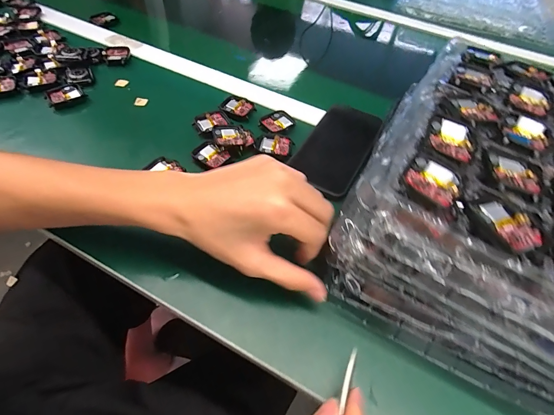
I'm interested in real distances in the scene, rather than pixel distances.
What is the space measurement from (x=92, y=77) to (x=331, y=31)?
2.439ft

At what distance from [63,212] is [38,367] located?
0.248m

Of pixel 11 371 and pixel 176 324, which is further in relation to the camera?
pixel 176 324

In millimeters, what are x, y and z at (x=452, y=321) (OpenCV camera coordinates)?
(127, 83, 224)

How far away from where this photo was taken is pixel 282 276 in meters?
0.248

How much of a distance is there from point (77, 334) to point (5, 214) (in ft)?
0.742

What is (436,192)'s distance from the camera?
0.195 meters

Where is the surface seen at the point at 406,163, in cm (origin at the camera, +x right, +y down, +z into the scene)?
(8.7, -2.9, 20.7)

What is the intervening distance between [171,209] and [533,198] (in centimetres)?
25.4

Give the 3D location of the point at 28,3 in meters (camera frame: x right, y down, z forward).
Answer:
(-0.462, -0.379, 0.575)

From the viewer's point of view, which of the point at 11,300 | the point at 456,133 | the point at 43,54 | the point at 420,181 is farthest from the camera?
the point at 43,54

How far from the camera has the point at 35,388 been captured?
364 mm

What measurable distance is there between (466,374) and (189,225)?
256mm

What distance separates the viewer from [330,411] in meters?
0.211

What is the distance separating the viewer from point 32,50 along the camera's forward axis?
1.579 feet

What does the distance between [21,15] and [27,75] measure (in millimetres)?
224

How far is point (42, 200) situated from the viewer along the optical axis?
24.5 centimetres

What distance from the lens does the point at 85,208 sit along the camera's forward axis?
244mm

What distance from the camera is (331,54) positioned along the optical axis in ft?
3.354

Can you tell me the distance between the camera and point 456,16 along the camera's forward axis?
0.682m

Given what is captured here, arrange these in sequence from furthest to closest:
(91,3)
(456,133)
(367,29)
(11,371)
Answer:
(367,29) > (91,3) > (11,371) > (456,133)

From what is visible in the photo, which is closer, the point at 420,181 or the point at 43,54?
the point at 420,181
